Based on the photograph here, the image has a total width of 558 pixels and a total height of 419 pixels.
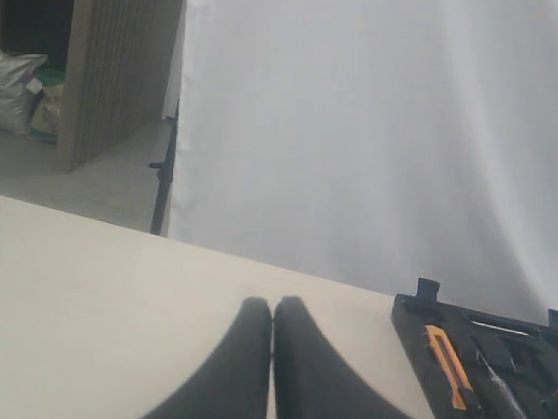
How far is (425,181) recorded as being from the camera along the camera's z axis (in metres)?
0.697

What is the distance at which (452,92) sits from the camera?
64.9cm

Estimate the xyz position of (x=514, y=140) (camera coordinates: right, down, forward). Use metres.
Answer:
(0.291, -0.085, 0.660)

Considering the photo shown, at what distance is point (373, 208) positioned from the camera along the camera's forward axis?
720mm

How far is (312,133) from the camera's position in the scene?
68.9cm

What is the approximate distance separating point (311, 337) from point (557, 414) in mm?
424

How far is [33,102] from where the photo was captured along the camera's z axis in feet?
6.964

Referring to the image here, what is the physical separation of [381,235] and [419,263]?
0.221ft

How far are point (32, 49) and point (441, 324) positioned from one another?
2.292 meters

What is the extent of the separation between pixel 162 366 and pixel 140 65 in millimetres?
2201

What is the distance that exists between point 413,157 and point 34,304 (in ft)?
1.555

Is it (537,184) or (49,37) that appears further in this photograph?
(49,37)

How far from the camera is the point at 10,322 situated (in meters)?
0.408

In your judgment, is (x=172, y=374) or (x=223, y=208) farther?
(x=223, y=208)

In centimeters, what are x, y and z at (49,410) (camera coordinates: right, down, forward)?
(-14.8, 13.0, 34.6)

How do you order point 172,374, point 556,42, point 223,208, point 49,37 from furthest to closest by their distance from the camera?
1. point 49,37
2. point 223,208
3. point 556,42
4. point 172,374

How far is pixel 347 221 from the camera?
729 mm

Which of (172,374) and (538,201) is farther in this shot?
(538,201)

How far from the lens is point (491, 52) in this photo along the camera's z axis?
0.630 meters

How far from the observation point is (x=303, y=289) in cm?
58.7

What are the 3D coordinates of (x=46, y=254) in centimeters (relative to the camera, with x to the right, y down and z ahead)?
(-22.0, 4.3, 50.3)

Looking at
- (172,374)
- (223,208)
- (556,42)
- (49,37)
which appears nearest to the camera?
(172,374)

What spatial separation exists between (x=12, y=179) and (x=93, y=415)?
1.673 m
